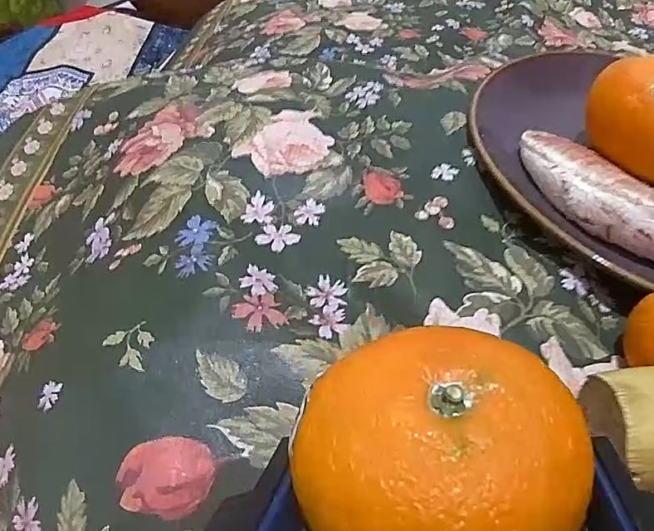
depth from camera for the surface at (107, 494)
Report lengths in centimeters. No need to be exact. Digits only.
Answer: 12
depth from camera for the surface at (113, 73)
Report lengths in centimeters. No need to be exact. Digits only.
Answer: 73
depth from camera for the surface at (652, 281)
Report lengths in centimeters. No need to be exact. Digits only.
Answer: 15
depth from camera for the surface at (429, 365)
Report lengths in centimeters. No need to be exact. Digits only.
Answer: 9
depth from camera for the surface at (646, 417)
Report lengths in centimeters. No need to be exact. Digits only.
Answer: 10
